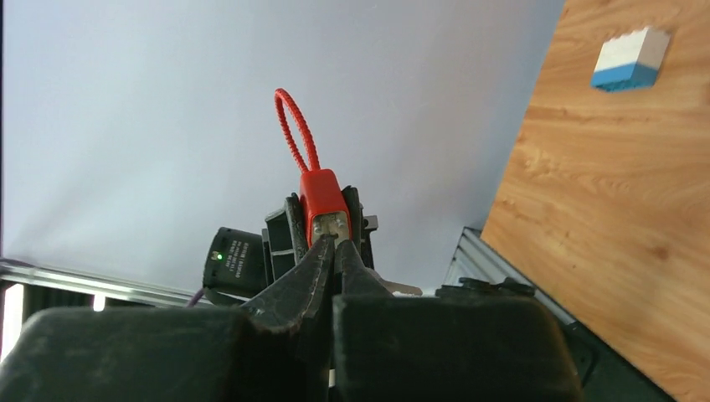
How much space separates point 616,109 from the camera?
0.46 metres

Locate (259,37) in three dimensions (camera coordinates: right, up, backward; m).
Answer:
(-0.168, 0.297, -0.657)

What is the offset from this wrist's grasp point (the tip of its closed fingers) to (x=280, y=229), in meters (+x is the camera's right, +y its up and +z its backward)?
(-0.037, -0.001, -0.071)

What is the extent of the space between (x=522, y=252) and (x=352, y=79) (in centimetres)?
43.3

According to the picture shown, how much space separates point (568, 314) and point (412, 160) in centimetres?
39.4

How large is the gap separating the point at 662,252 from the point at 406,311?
45.5cm

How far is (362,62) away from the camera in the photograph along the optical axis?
68.3cm

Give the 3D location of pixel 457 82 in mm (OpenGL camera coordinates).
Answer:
(209, 229, -705)

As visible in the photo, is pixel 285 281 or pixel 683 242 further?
pixel 683 242

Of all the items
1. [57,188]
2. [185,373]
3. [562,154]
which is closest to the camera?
[185,373]

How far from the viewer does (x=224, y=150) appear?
0.70m

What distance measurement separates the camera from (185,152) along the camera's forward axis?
701 mm

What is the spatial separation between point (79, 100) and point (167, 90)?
0.527 ft

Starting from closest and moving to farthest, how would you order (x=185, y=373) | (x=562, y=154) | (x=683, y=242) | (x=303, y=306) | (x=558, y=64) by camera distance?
1. (x=185, y=373)
2. (x=303, y=306)
3. (x=683, y=242)
4. (x=562, y=154)
5. (x=558, y=64)

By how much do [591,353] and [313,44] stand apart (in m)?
0.64

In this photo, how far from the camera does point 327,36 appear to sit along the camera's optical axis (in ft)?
2.19

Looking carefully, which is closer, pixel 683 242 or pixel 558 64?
pixel 683 242

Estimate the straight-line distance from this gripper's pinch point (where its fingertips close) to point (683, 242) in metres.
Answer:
0.38

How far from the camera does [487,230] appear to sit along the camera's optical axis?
0.70m

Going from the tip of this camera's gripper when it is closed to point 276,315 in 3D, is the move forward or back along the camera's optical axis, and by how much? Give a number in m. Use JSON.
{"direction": "back", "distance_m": 0.110}

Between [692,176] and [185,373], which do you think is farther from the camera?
[692,176]

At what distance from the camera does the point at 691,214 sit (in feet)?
1.13

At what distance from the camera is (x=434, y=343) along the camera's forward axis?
32mm

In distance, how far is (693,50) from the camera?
381 mm

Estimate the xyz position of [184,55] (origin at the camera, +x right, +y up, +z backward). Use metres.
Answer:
(-0.306, 0.263, -0.655)

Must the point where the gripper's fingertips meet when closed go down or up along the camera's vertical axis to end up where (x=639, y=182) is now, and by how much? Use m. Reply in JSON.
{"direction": "up", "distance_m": 0.036}

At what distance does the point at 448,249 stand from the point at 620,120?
1.405 ft
